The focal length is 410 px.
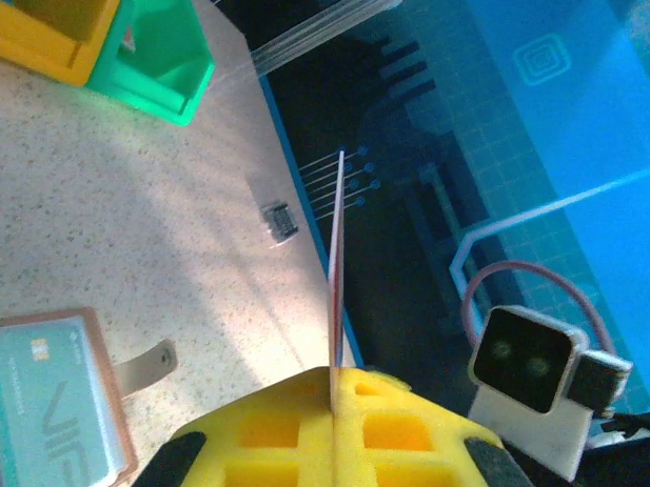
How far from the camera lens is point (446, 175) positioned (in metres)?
0.743

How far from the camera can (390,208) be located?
773 millimetres

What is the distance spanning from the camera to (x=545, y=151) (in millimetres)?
691

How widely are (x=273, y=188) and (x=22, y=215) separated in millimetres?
420

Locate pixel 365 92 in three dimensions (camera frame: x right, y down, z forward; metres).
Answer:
(0.080, -0.301, 0.810)

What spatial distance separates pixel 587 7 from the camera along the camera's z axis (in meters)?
0.684

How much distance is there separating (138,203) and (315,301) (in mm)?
346

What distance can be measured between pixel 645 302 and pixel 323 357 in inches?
20.00

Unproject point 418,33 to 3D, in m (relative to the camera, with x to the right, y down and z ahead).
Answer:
(0.181, -0.405, 0.782)

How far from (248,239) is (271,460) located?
1.487 feet

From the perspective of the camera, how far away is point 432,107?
2.500 feet

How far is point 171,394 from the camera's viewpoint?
298 mm

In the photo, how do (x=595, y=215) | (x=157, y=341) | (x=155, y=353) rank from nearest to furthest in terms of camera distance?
(x=155, y=353), (x=157, y=341), (x=595, y=215)

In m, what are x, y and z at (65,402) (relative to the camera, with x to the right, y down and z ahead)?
(-0.137, 0.084, 0.216)

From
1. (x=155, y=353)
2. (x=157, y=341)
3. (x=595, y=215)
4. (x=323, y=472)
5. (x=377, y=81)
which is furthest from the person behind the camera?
(x=377, y=81)

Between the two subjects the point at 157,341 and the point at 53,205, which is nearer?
the point at 53,205

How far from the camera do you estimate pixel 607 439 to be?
426 mm

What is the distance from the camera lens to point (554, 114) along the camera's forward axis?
2.265 feet

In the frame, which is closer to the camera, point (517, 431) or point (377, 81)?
point (517, 431)

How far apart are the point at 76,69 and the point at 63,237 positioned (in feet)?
0.383

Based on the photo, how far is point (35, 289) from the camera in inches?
9.24

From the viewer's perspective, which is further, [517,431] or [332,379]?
[517,431]

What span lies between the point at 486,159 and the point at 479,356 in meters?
0.589
